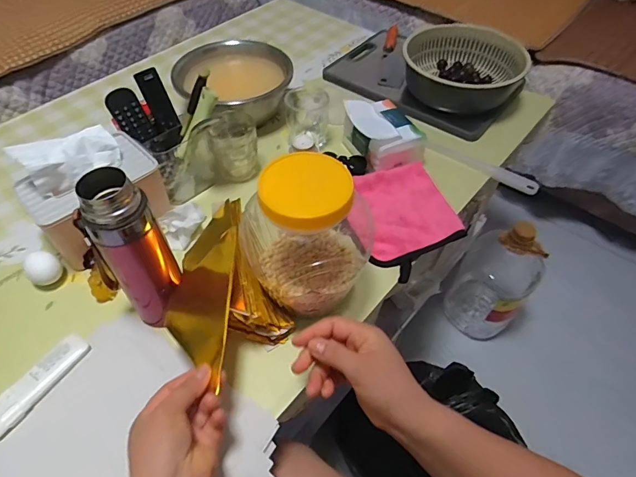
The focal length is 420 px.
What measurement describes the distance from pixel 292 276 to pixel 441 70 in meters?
0.591

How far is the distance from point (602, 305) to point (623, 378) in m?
0.222

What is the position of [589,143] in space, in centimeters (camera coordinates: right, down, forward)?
(66.5, -23.4, 104.3)

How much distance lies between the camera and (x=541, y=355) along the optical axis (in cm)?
142.1

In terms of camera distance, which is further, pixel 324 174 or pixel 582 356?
pixel 582 356

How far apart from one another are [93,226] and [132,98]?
0.986ft

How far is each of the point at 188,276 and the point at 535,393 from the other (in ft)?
4.468

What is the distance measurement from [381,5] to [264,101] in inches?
30.55

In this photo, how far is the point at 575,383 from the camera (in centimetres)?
138.0

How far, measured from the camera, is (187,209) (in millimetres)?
603

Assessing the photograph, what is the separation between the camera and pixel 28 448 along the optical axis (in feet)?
1.350

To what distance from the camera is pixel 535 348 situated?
1.433 meters

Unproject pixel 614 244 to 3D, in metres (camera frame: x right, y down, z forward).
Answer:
(0.842, 0.016, 1.217)

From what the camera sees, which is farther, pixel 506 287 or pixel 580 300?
pixel 580 300

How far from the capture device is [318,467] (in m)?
0.503

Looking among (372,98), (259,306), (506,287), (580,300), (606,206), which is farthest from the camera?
(580,300)

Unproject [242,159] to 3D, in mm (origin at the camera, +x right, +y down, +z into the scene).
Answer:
(-122, -127, 665)

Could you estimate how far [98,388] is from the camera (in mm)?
457

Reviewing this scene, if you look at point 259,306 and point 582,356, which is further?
point 582,356

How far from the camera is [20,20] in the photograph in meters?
1.167

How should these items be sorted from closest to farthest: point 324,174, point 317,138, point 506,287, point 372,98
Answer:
point 324,174, point 317,138, point 372,98, point 506,287

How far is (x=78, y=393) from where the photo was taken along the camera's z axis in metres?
0.453

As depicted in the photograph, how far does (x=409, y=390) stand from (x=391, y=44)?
79.4cm
